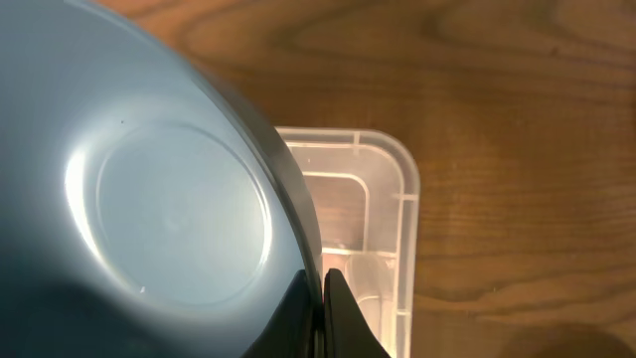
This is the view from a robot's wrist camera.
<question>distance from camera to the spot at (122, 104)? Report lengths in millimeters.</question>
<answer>About 129 millimeters</answer>
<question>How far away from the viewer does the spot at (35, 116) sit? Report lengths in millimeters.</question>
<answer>About 129 millimeters</answer>
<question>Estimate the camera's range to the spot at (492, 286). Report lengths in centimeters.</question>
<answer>About 27.7 centimeters</answer>
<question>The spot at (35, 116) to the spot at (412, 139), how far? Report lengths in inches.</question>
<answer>About 10.1 inches</answer>
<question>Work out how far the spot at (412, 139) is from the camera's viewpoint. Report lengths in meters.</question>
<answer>About 0.289 meters</answer>
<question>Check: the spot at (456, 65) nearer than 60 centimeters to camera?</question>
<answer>Yes</answer>
